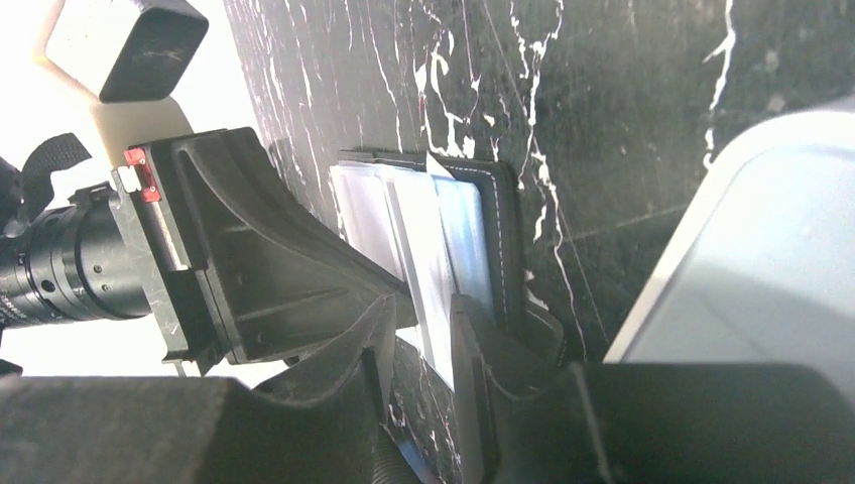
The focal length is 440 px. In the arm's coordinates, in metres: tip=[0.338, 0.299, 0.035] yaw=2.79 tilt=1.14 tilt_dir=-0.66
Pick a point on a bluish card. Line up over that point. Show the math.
Bluish card: pixel (468, 227)
Where the gripper would land: (476, 284)
Gap right in the image: about 0.004 m
Gap up in the image: about 0.028 m
Image right, in the arm's axes = (cos(yaw), sin(yaw)) = (cos(2.79), sin(2.79)) = (-0.939, 0.344)
Image up, in the arm's axes = (-sin(yaw), cos(yaw)) = (-0.344, -0.939)
Move = gap right * image right + gap up * image up = 0.004 * (-0.939, 0.344) + 0.028 * (-0.344, -0.939) = (-0.013, -0.025) m
Goal = tip + move = (0.338, 0.299) + (-0.013, -0.025) = (0.325, 0.274) m
Length of the move = sqrt((-0.013)^2 + (-0.025)^2) = 0.028 m
Already lined up (within 0.02 m)? 0.028 >= 0.02, so no
